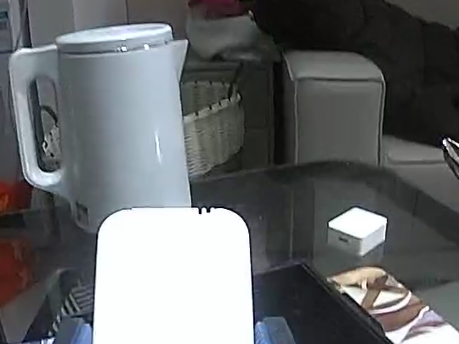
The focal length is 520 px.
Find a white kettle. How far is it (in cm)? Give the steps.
Pixel: (123, 155)
Edges: (17, 137), (181, 121)
Size in the image = sqrt((181 - 17)^2 + (137 - 121)^2) = 165 px
Physical size: about 18.8 cm
Depth = focal length * physical size / size in the image = 520 * 18.8 / 165 = 59.2 cm
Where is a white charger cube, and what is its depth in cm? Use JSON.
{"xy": [359, 228], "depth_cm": 51.7}
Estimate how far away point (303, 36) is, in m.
1.20
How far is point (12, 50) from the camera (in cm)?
126.3
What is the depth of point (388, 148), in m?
1.05
